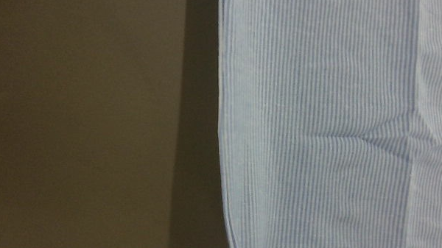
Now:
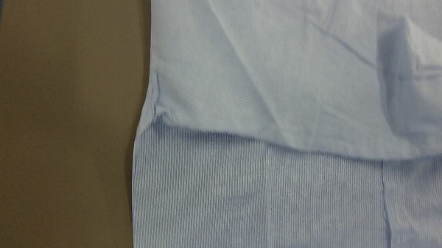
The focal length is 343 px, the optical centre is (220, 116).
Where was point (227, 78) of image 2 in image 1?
out of view
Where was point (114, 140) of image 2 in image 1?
out of view
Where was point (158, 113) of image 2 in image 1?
out of view
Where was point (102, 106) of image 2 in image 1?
out of view
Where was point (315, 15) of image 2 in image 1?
out of view
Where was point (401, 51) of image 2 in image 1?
out of view
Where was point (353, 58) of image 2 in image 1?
out of view
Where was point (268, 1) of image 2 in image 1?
out of view
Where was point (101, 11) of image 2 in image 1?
out of view
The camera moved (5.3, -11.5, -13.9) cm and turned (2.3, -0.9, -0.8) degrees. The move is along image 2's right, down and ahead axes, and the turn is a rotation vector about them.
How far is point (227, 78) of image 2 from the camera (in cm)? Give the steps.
In image 1: out of view, so can't triangulate
Estimated depth ~ 33.7 cm
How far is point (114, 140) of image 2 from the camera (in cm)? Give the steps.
In image 1: out of view, so can't triangulate
Estimated depth ~ 31.6 cm
